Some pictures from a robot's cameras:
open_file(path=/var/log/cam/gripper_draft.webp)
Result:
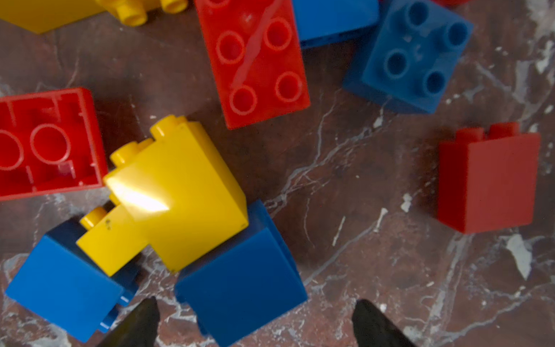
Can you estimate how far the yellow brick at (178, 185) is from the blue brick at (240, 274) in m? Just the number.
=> 0.037
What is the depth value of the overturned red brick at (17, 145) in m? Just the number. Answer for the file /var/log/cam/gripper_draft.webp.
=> 0.077
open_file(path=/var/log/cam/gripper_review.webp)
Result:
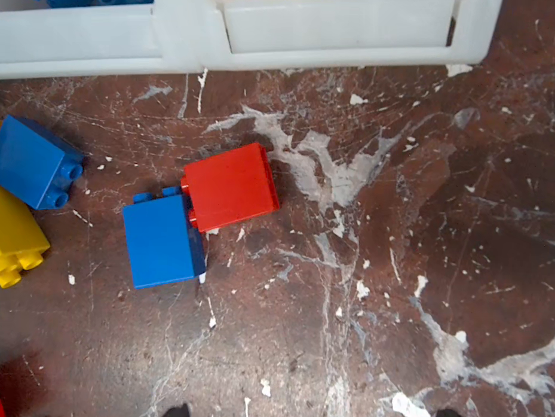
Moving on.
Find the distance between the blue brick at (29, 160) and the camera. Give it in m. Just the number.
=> 0.215
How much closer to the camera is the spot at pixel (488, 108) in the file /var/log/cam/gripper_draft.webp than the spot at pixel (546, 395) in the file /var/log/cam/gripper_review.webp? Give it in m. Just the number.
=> 0.057
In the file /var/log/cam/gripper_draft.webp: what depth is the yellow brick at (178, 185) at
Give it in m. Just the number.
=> 0.076
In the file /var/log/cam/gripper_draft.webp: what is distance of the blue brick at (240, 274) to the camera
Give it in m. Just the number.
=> 0.086
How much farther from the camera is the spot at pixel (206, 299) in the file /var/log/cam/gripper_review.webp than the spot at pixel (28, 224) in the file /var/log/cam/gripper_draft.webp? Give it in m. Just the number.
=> 0.115
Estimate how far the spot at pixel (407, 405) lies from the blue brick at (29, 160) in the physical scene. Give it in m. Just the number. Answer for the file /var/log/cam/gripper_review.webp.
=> 0.221
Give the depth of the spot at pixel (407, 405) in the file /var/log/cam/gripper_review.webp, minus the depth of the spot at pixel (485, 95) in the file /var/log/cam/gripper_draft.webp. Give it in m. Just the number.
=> 0.072
